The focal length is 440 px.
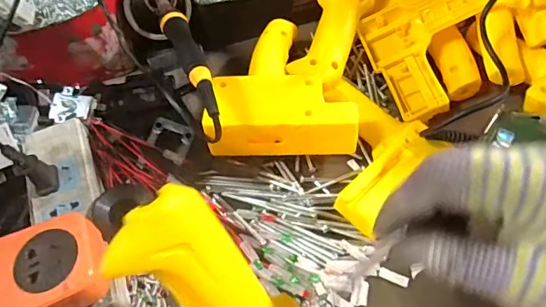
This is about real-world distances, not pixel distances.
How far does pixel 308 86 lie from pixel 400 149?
9.4 cm

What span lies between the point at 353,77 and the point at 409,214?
9.99 inches

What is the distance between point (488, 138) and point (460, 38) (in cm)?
13.0

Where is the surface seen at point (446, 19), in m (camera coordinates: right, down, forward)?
(0.165, -0.128, 0.406)

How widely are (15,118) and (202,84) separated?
0.659 ft

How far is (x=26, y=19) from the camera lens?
40.3cm

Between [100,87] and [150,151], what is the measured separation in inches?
4.75

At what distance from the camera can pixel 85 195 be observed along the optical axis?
0.36 m

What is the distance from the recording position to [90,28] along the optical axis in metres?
0.42

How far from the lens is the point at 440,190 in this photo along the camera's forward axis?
0.20m

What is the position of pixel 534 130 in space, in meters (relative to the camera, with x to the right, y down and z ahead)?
(0.198, -0.018, 0.327)

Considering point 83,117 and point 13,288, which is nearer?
point 13,288

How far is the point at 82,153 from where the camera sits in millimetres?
383

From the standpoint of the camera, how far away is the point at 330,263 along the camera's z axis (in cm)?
34.0

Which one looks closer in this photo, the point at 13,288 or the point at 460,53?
the point at 13,288

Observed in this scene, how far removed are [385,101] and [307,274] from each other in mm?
186

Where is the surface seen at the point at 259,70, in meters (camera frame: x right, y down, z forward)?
(-0.012, -0.076, 0.396)

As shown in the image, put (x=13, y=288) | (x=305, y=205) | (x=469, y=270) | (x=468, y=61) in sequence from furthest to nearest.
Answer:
(x=468, y=61), (x=305, y=205), (x=13, y=288), (x=469, y=270)

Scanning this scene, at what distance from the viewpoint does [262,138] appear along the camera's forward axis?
0.37m

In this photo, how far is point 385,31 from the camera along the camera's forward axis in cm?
43.3

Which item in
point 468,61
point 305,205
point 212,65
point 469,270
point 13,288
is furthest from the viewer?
point 212,65

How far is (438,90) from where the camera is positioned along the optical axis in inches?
15.60

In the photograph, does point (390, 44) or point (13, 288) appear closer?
point (13, 288)
